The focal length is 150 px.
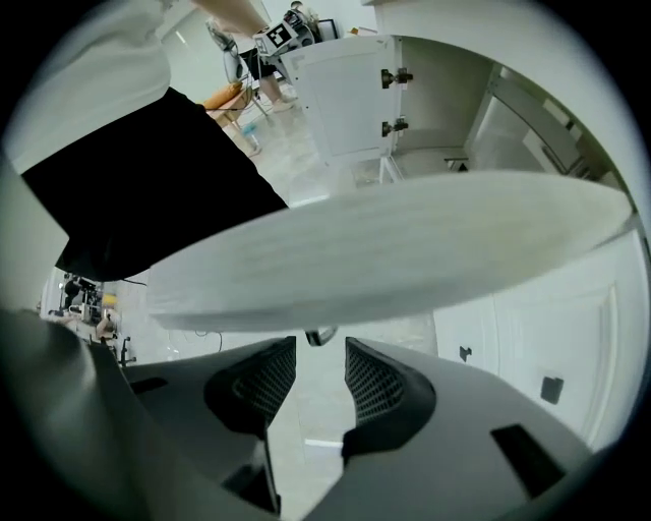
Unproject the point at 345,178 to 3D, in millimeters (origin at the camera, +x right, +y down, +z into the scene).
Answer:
(126, -497, 843)

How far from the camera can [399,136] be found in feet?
1.51

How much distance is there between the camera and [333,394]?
0.54 m

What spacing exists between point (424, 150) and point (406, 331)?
2.538 feet

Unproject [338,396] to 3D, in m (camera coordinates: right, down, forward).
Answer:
(0.060, 0.570, 0.530)

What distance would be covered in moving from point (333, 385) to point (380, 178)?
3.339ft

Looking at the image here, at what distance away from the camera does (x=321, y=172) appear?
35.40 inches

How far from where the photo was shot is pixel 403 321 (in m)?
0.56

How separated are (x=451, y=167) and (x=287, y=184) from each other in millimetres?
912

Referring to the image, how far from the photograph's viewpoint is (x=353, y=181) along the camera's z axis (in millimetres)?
824

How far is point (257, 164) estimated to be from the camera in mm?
1101

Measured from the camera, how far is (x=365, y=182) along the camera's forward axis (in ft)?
2.63

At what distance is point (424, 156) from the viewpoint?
505 millimetres

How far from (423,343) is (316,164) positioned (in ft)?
3.81

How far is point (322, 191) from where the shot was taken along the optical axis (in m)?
0.85

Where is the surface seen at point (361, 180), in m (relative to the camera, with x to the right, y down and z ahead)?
(0.217, -0.471, 0.813)

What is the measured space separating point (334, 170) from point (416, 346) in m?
1.03
